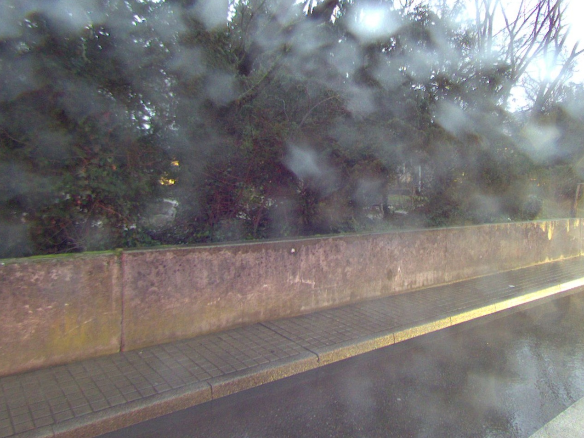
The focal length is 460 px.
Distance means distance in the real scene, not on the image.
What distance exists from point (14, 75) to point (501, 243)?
24.0 ft

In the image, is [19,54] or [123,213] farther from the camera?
[123,213]

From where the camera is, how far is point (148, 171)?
577 cm

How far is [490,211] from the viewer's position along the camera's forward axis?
389 inches

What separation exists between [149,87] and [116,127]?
1.37 meters

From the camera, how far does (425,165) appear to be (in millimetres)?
9274

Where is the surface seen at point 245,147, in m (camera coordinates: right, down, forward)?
(-0.76, -1.13, 7.51)

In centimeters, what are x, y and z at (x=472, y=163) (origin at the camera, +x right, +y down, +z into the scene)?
(382, -113, 934)

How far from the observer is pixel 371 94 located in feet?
31.4

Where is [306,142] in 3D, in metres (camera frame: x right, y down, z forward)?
(0.25, -1.22, 7.52)

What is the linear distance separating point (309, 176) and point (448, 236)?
7.42 feet

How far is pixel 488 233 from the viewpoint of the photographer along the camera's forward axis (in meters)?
7.40

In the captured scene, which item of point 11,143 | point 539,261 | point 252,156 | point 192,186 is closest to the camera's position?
point 11,143

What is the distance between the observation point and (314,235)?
7069 mm

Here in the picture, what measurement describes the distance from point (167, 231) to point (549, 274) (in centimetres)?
651

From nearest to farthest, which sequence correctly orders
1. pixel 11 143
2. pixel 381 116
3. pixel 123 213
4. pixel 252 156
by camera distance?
pixel 11 143 < pixel 252 156 < pixel 381 116 < pixel 123 213

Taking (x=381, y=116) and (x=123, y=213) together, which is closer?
(x=381, y=116)

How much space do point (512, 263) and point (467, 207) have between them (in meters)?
1.60

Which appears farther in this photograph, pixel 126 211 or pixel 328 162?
pixel 126 211

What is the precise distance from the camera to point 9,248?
17.5ft

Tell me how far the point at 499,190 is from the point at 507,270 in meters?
2.73

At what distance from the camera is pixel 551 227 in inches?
344

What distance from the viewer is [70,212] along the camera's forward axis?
5.86 m
